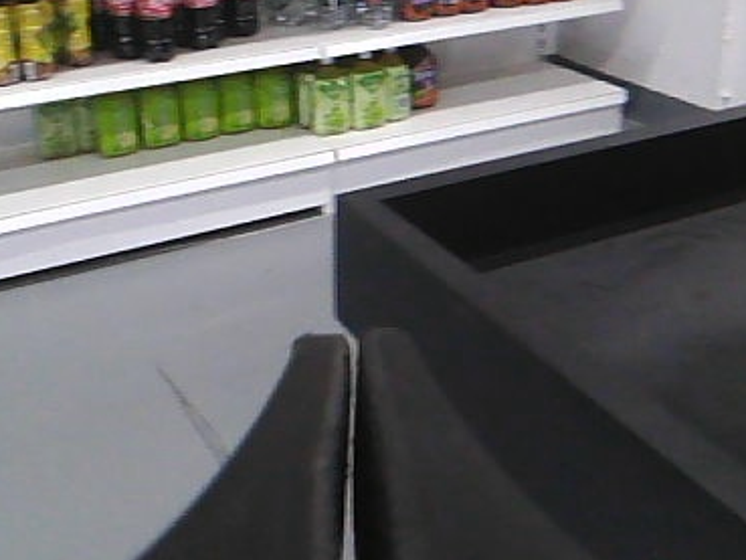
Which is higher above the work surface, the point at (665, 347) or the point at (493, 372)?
point at (493, 372)
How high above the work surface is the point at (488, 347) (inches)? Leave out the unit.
2.1
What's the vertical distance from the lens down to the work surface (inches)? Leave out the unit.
14.5
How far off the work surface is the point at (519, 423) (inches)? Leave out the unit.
0.8
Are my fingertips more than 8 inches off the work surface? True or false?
True.
